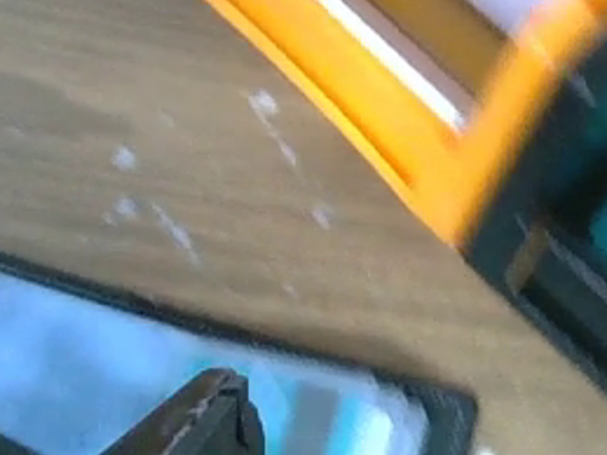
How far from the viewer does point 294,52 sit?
0.780 ft

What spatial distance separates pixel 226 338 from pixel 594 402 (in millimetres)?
99

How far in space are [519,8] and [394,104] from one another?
5.7cm

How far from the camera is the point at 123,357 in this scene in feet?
0.868

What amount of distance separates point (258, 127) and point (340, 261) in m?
0.048

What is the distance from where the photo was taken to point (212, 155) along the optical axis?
27.9cm

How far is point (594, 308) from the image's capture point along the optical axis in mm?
195

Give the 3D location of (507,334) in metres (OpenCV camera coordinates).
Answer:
(0.053, 0.028, 0.241)

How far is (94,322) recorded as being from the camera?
269 mm

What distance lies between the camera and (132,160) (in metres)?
0.287

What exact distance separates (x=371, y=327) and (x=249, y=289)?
0.121 feet

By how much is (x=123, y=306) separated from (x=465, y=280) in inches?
3.76

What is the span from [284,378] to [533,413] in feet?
0.209

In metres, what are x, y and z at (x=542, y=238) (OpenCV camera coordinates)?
(0.052, 0.003, 0.197)

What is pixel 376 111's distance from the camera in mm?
223

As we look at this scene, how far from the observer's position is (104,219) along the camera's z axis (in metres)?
0.286

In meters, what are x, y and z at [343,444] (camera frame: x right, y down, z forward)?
(0.011, 0.052, 0.233)

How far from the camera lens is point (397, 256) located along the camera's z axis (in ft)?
0.836
